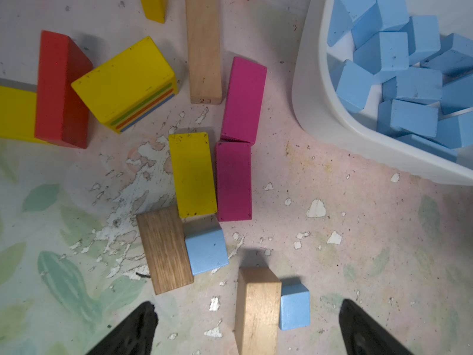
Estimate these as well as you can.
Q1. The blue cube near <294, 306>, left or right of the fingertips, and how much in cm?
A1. Close to 4.3 centimeters right.

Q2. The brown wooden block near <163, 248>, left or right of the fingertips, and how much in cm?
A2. Approximately 6.2 centimeters left.

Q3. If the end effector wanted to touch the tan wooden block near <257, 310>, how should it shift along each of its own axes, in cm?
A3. Go 0.9 centimeters right, 6.1 centimeters down and 3.7 centimeters forward.

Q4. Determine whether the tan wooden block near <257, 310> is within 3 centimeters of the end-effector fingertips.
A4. no

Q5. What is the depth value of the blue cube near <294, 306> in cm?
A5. About 17.9 centimeters from the camera.

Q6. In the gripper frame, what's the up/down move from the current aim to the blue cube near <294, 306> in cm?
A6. It's 8.0 centimeters down.

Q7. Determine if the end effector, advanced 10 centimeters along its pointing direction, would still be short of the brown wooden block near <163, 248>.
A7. no

